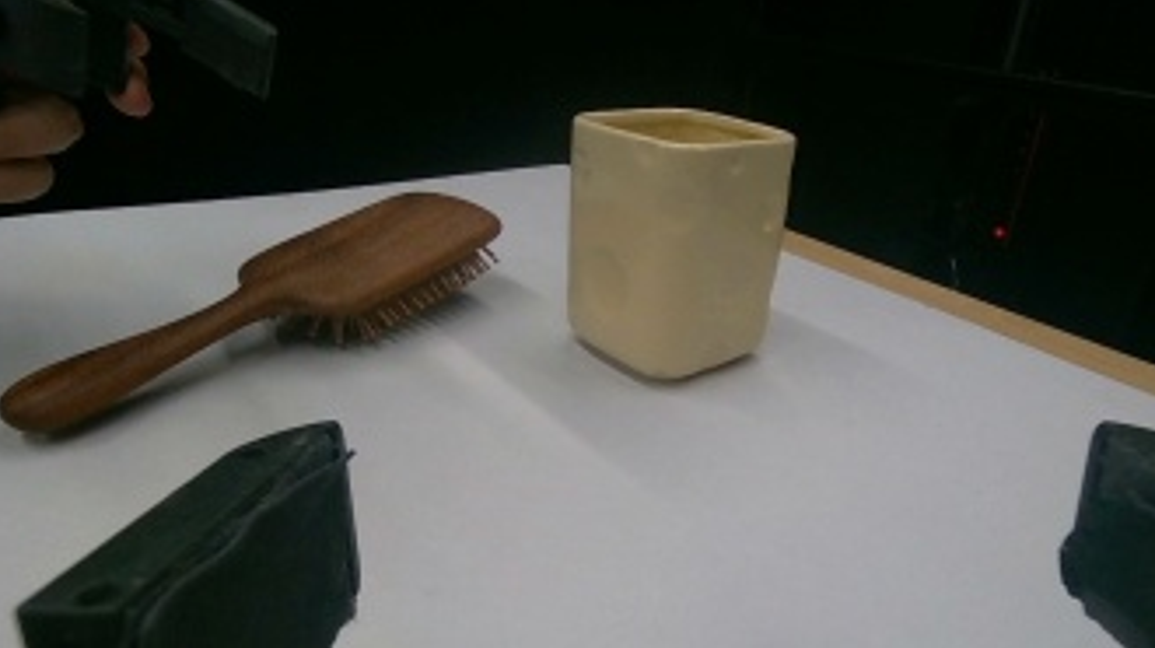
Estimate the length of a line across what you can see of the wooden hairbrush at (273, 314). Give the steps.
Physical size ≈ 22.9 cm
Endpoints: (12, 426), (498, 218)
Size in the image = √((498 − 12)² + (426 − 218)²) = 529 px
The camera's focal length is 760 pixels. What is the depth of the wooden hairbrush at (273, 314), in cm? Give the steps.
Depth = focal length × physical size ÷ size in the image = 760 × 22.9 ÷ 529 = 32.9 cm
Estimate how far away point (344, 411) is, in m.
0.317
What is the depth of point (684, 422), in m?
0.330
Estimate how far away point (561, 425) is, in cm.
31.9
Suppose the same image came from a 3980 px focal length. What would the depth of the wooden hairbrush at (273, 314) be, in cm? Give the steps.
Depth = focal length × physical size ÷ size in the image = 3980 × 22.9 ÷ 529 = 172.3 cm
